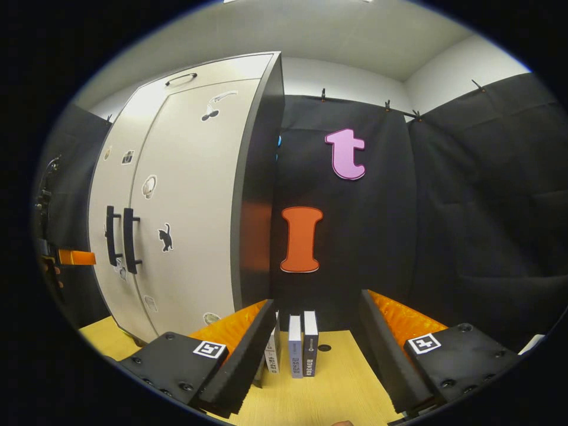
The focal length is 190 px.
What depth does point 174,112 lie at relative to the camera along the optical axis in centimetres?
31.9

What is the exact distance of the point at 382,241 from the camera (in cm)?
71.1

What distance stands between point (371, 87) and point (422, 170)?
2.525 feet

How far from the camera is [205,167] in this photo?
0.301m

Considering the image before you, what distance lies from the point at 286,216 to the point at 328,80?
1.025 metres

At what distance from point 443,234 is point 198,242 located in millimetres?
843

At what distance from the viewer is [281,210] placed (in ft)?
2.482

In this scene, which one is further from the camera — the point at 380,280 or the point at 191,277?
the point at 380,280

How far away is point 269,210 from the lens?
571 millimetres

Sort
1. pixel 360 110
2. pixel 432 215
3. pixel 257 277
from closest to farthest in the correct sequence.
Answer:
pixel 257 277
pixel 432 215
pixel 360 110

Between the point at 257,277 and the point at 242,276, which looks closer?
the point at 242,276

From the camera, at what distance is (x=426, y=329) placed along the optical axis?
5.9 centimetres

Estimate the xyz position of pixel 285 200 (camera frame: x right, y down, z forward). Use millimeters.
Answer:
(5, -58, 760)

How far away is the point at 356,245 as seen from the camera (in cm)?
72.2

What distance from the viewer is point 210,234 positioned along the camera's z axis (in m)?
0.295

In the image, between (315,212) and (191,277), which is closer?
(191,277)

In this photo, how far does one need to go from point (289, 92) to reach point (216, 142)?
3.041ft

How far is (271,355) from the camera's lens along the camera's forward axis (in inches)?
16.00

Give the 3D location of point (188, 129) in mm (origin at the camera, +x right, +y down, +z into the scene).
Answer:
(-200, -189, 310)

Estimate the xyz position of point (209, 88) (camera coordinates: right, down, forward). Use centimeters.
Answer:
(-18.7, -32.3, 32.0)

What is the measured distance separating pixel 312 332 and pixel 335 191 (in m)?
0.595

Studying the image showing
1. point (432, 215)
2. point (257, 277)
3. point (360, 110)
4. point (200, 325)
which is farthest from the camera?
point (360, 110)

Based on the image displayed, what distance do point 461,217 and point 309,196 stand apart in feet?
2.114
